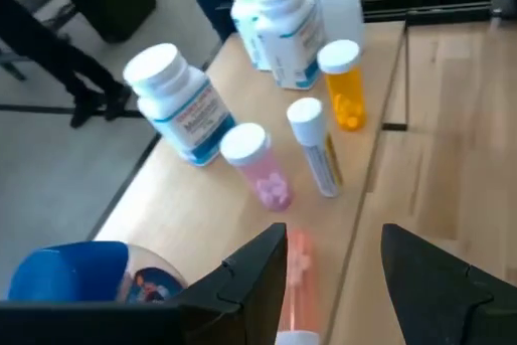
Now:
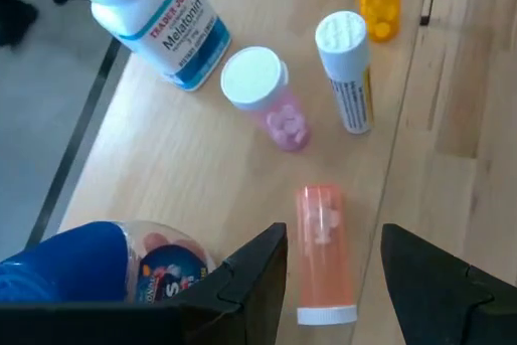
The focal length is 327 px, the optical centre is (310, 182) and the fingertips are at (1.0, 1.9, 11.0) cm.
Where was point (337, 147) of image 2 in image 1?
[313, 208]
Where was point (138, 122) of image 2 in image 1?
[156, 189]
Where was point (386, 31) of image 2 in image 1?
[355, 123]
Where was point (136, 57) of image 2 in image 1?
[163, 139]
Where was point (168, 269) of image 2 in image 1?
[157, 288]
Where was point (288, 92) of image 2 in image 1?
[271, 157]
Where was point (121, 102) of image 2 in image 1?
[145, 173]
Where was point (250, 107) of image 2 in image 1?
[240, 162]
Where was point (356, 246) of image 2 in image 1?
[324, 289]
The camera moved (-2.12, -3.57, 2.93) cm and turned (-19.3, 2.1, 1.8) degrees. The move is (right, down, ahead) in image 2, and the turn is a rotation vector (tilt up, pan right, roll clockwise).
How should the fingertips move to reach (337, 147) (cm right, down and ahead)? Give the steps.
Same point in image 1: (313, 208)
Lens distortion: small
Without the rotation = (313, 208) rotated by (19.3, -2.1, -1.8) degrees = (300, 96)
Disparity in y = 96 - 147 = -51 px
Pixels from centre = 96 - 182 = -86 px
Depth = (focal length · move down - pixels from centre · move ahead) / disparity = (327 · (-3.57) - (-86) · 2.93) / (-51) = (-1167.39 - (-251.98)) / (-51) = -915.41 / (-51) = 17.9 cm
Right of the camera = (x - centre x) · depth / focal length = (337 - 310) · 17.9 / 327 = 1.5 cm
Down from the camera = (y - centre y) · depth / focal length = (147 - 182) · 17.9 / 327 = -1.9 cm
Offset = (right, down, depth) - fingertips = (1.5, -1.9, 17.9) - (1.0, 1.9, 11.0) = (0.5, -3.8, 6.9) cm
Would closing now pinch that exact spot? no
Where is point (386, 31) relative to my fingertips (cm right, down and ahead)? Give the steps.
Same point in image 1: (355, 123)
Lens distortion: small
Without the rotation = (355, 123) rotated by (19.3, -2.1, -1.8) degrees = (344, -4)
Disparity in x = 344 - 386 = -42 px
Pixels from centre = 344 - 310 = 34 px
Depth = (focal length · move right - pixels from centre · move ahead) / disparity = (327 · (-2.12) - 34 · 2.93) / (-42) = (-693.24 - 99.62) / (-42) = -792.86 / (-42) = 18.9 cm
Right of the camera = (x - centre x) · depth / focal length = (386 - 310) · 18.9 / 327 = 4.4 cm
Down from the camera = (y - centre y) · depth / focal length = (31 - 182) · 18.9 / 327 = -8.7 cm
Offset = (right, down, depth) - fingertips = (4.4, -8.7, 18.9) - (1.0, 1.9, 11.0) = (3.4, -10.6, 7.9) cm
Would closing now pinch that exact spot? no
